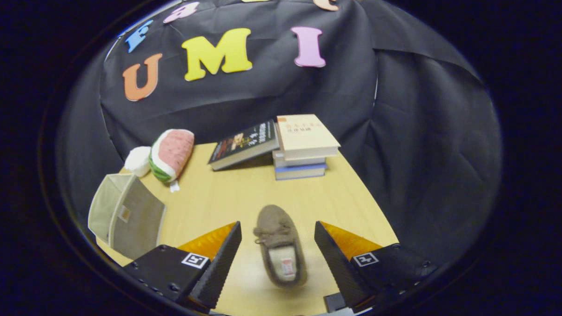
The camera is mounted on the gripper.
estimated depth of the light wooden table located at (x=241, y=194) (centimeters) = 42.2
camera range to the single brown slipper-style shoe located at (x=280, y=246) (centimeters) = 27.3
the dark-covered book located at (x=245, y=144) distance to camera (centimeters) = 48.7
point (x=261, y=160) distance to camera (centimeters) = 57.6
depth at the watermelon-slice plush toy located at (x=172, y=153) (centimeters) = 44.6
